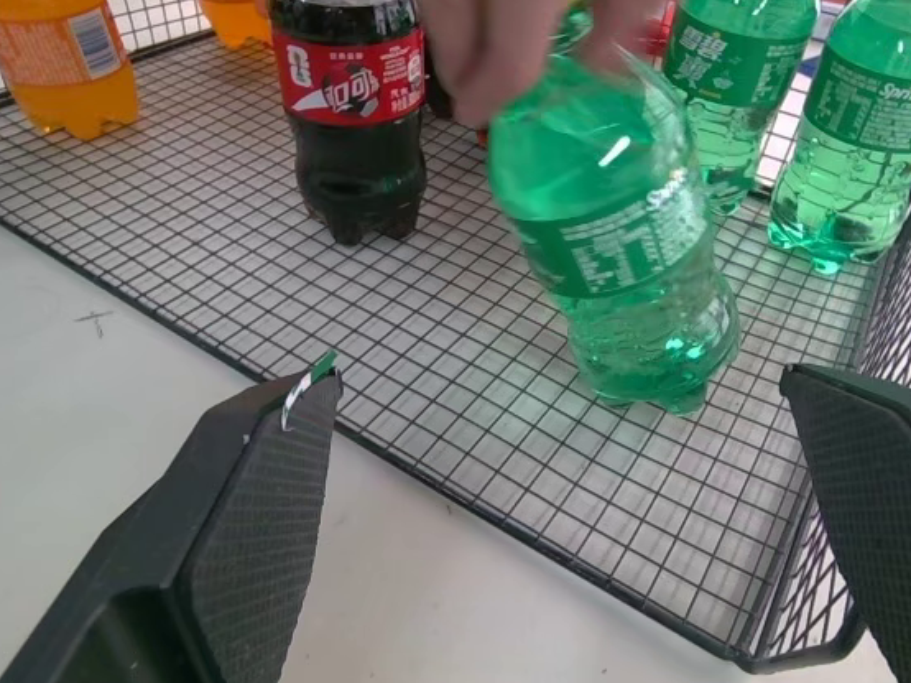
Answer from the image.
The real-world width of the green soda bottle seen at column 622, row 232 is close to 6 cm.
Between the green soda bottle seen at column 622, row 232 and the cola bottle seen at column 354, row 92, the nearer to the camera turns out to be the green soda bottle.
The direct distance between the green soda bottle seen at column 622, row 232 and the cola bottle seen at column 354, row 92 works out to 15 cm.
